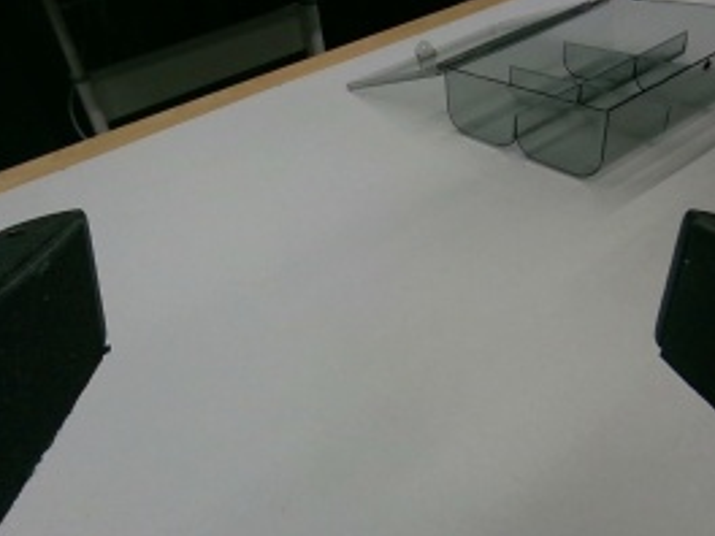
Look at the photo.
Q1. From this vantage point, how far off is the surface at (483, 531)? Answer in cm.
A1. 18.9 cm

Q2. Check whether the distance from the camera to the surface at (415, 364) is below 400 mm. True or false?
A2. True

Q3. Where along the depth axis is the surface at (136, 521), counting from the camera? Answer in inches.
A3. 8.2 in

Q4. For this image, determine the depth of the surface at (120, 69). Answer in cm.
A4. 164.8 cm

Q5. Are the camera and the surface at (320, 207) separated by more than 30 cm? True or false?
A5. True

